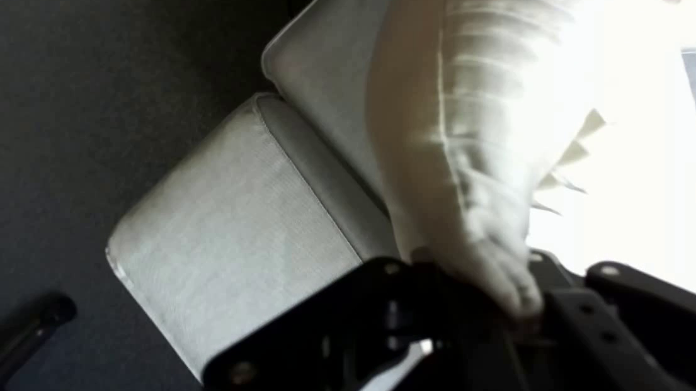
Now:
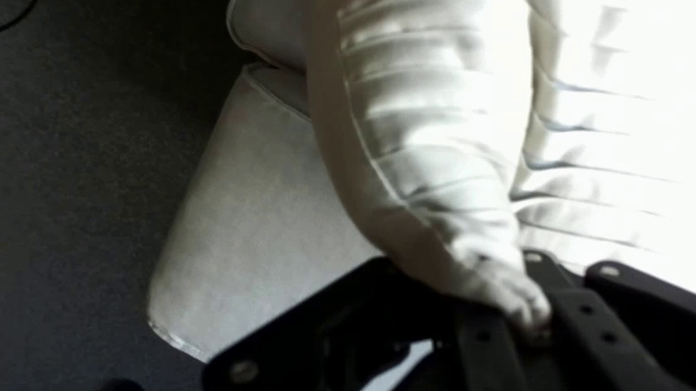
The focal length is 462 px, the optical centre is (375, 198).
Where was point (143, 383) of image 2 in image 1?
[79, 305]
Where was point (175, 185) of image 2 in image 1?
[181, 149]
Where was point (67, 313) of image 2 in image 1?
[43, 217]
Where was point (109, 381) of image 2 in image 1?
[52, 291]
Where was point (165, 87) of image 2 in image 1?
[209, 69]
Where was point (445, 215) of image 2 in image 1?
moved
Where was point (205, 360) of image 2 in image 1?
[132, 296]
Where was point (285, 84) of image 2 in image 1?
[278, 117]
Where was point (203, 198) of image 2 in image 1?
[184, 173]
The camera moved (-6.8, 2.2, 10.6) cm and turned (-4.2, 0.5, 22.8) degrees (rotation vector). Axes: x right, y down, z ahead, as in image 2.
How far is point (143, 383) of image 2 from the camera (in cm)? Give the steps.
In image 1: (79, 305)
Lens distortion: small
Corrected for the turn = (79, 305) rotated by (4.2, -0.5, -22.8) degrees = (137, 376)
Shift in y = 376 - 383 = -7 px, too small to triangulate
Depth by eye ≈ 109.6 cm
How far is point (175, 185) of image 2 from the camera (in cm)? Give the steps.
In image 1: (181, 149)
Lens distortion: small
Corrected for the turn = (181, 149) rotated by (4.2, -0.5, -22.8) degrees = (165, 196)
Shift in y = 196 - 185 = 11 px
Pixels from centre = 196 - 198 = -2 px
Depth = (focal length * move down - pixels from centre * move ahead) / shift = (462 * 2.2 - (-2) * 10.6) / 11 = (1016.4 - (-21.2)) / 11 = 1037.6 / 11 = 94.3 cm
